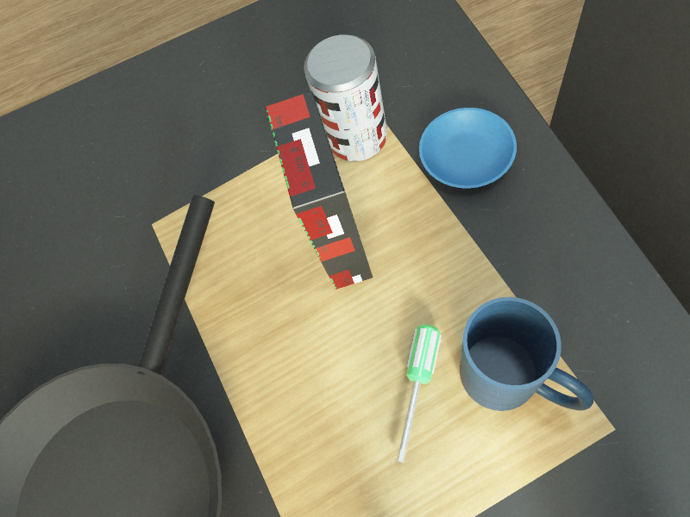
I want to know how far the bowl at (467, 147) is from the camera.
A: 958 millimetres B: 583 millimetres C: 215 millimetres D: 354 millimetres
B
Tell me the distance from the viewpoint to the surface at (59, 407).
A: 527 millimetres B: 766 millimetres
A
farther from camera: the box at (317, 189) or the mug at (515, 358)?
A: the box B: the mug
B
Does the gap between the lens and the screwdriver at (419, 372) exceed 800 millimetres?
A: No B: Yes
A
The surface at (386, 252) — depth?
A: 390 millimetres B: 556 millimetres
B
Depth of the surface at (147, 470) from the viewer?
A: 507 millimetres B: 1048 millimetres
A
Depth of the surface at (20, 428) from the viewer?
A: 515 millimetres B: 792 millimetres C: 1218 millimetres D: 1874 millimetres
A
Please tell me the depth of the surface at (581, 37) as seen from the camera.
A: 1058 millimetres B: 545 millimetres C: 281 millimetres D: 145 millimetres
A
